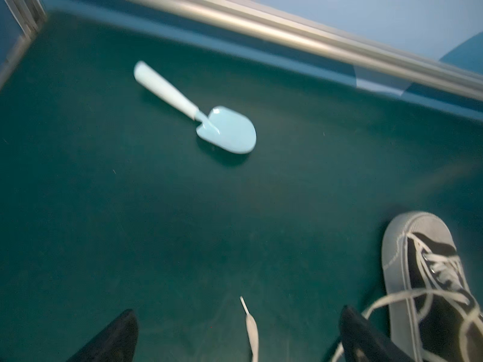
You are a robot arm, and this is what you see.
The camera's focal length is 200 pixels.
### How would you describe where the sneaker at (439, 329) is, relative to the fingers, on all three gripper axes? A rough figure will do. Write numbers in words.
twenty-one centimetres to the right, twelve centimetres down, six centimetres forward

